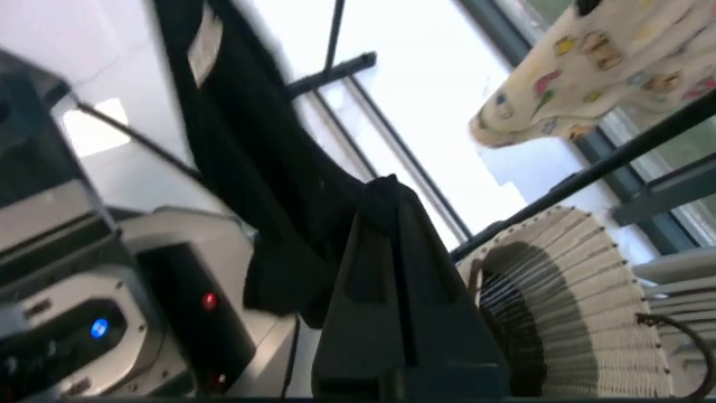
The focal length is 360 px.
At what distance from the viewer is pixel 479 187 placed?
3.872 ft

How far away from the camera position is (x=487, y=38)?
4.727ft

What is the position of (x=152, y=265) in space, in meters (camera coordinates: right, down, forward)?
(-0.387, 0.124, 0.682)

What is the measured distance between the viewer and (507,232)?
0.637 meters

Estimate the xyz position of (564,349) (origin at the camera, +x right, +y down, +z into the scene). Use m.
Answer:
(0.450, 0.325, 0.780)

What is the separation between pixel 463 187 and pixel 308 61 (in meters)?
0.671

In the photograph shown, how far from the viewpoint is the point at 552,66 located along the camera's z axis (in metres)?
0.429

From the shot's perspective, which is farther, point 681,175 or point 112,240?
point 681,175

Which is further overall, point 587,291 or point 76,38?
point 76,38

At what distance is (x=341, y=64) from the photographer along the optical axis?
121.0cm

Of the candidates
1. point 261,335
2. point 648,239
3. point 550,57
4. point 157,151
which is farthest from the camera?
point 648,239

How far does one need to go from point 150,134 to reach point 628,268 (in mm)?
1180

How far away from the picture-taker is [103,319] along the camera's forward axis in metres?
0.431

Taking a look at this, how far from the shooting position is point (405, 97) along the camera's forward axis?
125.9 centimetres

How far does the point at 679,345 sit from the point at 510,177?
69.1 cm

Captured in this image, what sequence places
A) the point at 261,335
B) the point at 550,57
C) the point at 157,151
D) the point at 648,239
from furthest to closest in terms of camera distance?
1. the point at 648,239
2. the point at 157,151
3. the point at 261,335
4. the point at 550,57

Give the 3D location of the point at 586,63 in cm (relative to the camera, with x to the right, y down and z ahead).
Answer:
(27.0, -16.1, 42.3)

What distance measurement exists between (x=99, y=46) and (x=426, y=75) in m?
1.061

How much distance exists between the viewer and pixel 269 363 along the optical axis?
25.98 inches

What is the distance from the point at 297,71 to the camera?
3.965ft

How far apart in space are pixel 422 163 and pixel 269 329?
714mm

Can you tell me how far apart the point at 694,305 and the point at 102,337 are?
136.9 centimetres
